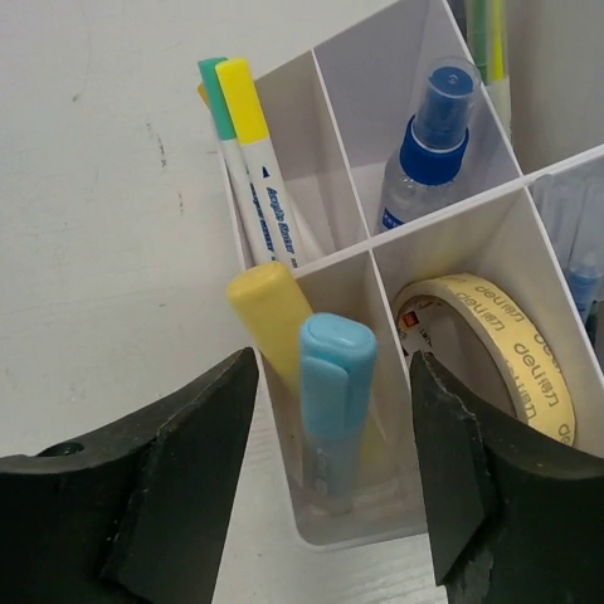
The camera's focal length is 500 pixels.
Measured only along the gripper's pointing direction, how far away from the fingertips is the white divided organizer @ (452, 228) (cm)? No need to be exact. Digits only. 5
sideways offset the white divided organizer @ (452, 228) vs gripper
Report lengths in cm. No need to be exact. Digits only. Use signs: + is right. 4
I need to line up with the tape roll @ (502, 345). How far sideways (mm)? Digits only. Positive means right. 55
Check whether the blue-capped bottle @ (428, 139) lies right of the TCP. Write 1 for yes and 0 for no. 1
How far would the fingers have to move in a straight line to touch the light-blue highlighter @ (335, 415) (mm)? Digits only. 15
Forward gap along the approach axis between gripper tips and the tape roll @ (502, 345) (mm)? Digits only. 11
